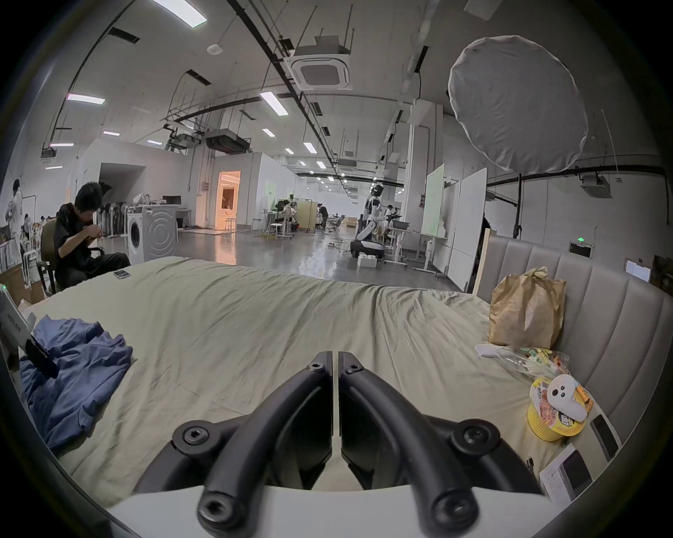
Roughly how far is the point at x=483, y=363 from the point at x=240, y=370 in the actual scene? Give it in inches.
23.4 in
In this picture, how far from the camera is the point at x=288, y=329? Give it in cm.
51.4 cm
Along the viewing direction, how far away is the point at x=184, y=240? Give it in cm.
435.3 cm
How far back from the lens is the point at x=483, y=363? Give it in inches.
15.9 in
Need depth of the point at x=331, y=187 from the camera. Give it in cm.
700.2 cm
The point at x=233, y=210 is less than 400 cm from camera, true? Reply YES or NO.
NO
